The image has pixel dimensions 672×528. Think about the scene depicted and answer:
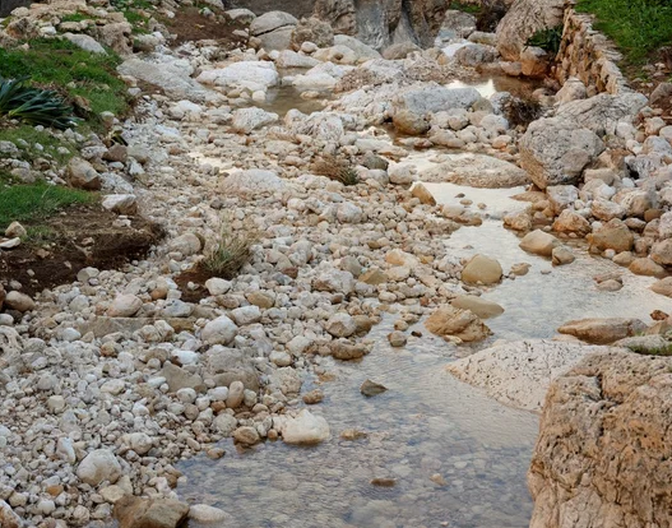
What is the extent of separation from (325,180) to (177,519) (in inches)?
272

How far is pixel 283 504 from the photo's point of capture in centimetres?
564

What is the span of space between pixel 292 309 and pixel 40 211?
270 cm

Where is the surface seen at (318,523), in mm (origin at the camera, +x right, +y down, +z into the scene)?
(-105, 1526, 5452)

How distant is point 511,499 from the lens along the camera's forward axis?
572cm

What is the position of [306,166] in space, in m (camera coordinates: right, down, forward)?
(-0.40, -1.32, 12.60)

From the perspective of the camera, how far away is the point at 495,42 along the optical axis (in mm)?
22478

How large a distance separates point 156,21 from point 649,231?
13.3 metres

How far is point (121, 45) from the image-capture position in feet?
57.9

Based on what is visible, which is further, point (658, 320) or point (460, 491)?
point (658, 320)

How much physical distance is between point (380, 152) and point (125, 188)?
4541mm

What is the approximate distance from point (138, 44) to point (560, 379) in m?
15.9

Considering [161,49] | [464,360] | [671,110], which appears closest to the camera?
[464,360]

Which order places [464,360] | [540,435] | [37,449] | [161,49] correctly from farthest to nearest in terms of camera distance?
[161,49] → [464,360] → [37,449] → [540,435]

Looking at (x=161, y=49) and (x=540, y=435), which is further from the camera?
(x=161, y=49)

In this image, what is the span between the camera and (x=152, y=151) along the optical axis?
41.1ft

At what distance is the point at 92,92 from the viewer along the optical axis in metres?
13.6

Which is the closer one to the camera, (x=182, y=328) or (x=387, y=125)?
(x=182, y=328)

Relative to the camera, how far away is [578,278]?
9379 mm

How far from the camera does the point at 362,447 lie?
20.6 feet

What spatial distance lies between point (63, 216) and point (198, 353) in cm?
261

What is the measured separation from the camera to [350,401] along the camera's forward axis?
6880 mm

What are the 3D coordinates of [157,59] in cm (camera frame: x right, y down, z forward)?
(-351, -402, 1822)
